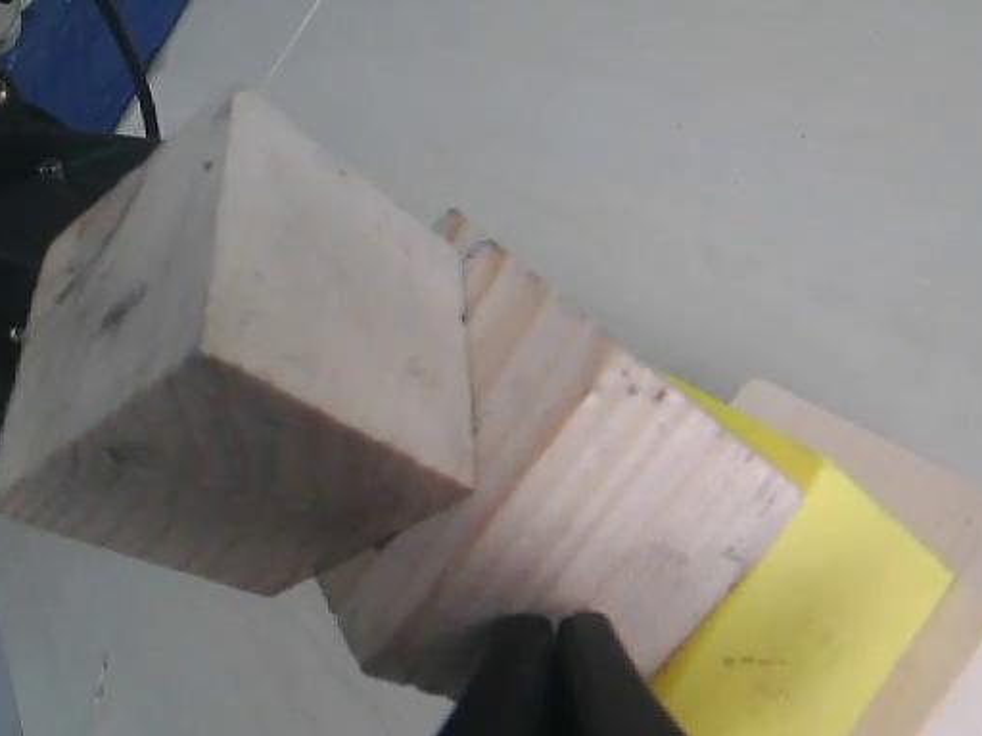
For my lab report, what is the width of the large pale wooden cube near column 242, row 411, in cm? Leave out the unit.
6.1
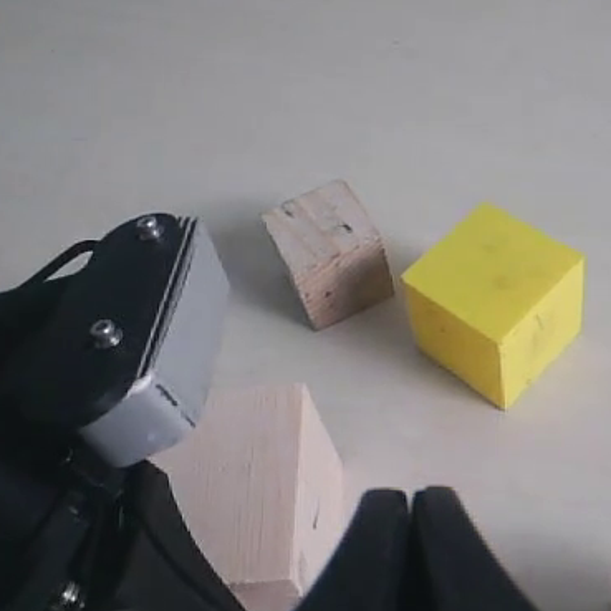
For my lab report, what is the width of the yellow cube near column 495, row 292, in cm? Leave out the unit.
8.1
